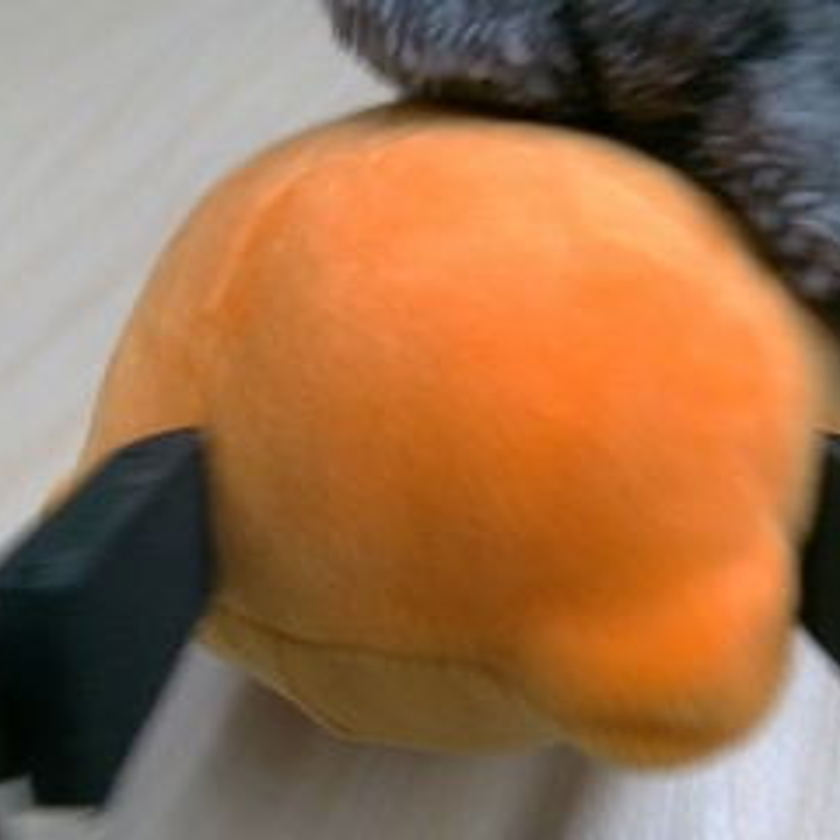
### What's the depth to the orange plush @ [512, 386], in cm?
7.2cm

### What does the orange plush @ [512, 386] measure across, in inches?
3.3in

